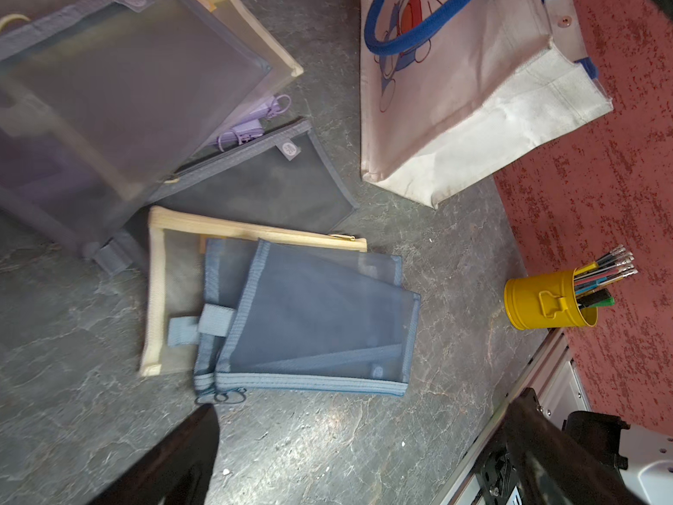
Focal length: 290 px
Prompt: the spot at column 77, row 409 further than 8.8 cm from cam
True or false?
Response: true

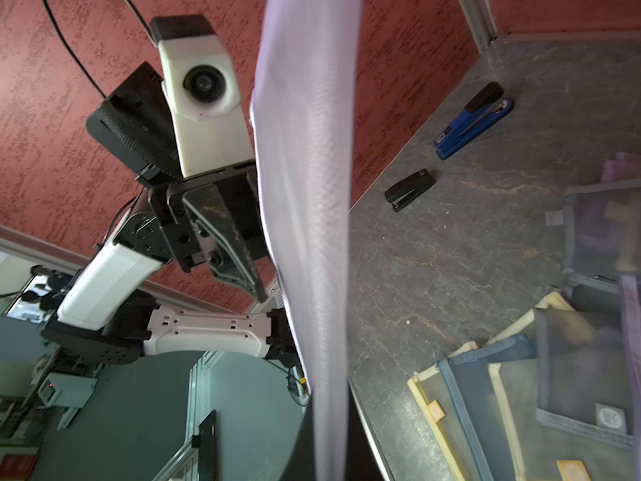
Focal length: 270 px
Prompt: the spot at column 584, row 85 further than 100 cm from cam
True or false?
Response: false

